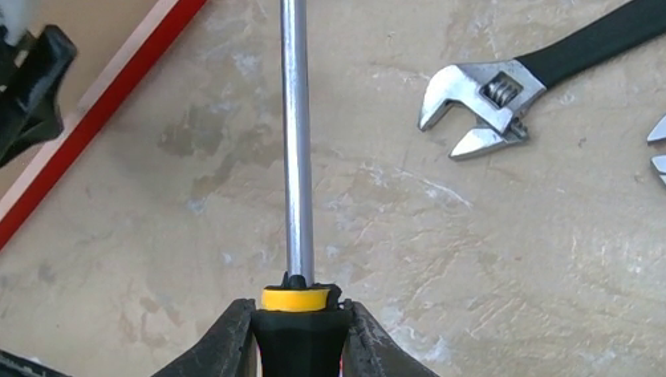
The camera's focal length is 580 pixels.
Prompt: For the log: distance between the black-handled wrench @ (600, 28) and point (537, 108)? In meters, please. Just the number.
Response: 0.05

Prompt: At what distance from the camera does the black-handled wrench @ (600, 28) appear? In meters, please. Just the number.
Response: 0.28

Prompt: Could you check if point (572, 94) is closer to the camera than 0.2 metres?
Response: No

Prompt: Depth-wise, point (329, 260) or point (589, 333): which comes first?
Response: point (589, 333)

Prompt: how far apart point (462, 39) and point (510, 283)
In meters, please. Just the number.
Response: 0.13

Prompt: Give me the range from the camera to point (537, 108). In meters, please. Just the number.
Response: 0.30

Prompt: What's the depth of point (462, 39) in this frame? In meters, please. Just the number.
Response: 0.32

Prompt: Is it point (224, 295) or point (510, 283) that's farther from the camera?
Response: point (224, 295)

